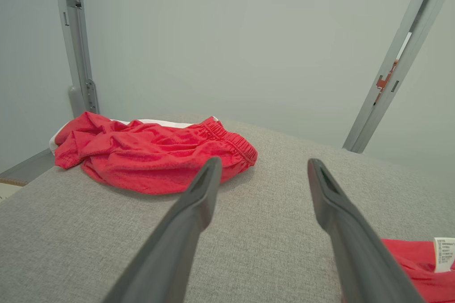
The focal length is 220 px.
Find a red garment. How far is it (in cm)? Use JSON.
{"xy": [141, 157], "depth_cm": 23.5}
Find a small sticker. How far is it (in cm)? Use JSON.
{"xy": [444, 243], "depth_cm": 18.7}
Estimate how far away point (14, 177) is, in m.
0.577
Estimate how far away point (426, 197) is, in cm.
35.4
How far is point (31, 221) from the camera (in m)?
0.197
